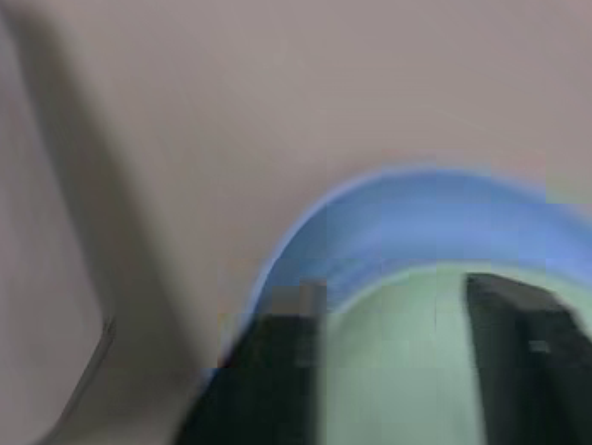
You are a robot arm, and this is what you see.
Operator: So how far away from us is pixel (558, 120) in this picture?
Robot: Approximately 32.8 cm.
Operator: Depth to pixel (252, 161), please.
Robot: Approximately 22.4 cm.
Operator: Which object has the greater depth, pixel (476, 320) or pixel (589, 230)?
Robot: Pixel (589, 230).
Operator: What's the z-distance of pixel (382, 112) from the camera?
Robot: Approximately 27.0 cm.
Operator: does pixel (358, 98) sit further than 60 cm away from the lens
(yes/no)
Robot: No.
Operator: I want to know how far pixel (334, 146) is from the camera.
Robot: Approximately 24.6 cm.
